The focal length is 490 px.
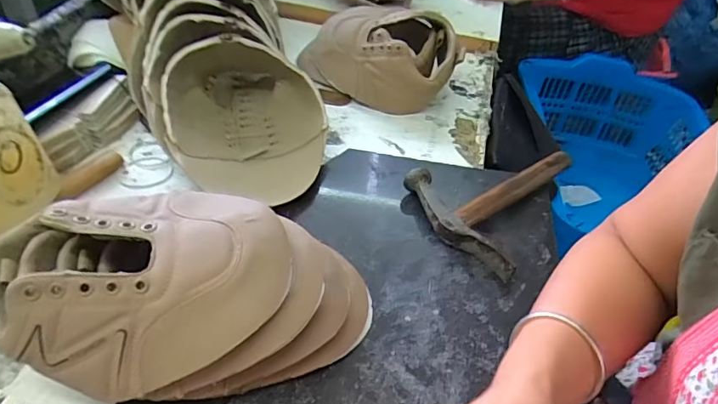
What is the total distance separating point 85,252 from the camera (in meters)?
0.37

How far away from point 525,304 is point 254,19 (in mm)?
440

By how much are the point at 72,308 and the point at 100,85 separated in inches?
14.68

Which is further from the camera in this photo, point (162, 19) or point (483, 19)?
point (483, 19)

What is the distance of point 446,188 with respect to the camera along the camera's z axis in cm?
54.9

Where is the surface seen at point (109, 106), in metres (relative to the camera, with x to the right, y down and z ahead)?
(-0.286, -0.109, 0.592)

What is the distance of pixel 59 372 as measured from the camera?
32.1 cm

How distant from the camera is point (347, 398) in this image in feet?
1.22

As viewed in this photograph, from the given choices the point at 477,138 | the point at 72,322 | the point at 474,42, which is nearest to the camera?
the point at 72,322

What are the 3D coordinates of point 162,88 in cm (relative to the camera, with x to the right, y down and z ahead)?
(-20.0, -11.6, 52.4)

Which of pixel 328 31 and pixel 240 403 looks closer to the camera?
pixel 240 403

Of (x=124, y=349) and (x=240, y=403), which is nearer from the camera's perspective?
(x=124, y=349)

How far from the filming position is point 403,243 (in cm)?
48.3

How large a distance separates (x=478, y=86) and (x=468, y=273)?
35.9cm

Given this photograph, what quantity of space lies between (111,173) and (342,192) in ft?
0.82

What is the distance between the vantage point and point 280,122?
0.57 meters

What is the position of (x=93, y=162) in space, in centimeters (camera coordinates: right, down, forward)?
(-28.0, -4.2, 54.5)

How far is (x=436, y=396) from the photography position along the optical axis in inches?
14.77

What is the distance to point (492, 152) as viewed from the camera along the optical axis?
2.038ft

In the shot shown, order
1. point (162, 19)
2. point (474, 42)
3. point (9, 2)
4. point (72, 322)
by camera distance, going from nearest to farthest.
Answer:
point (72, 322), point (162, 19), point (474, 42), point (9, 2)

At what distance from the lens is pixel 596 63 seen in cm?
102.8

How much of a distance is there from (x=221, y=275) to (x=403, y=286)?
6.95 inches

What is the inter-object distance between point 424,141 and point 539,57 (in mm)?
573
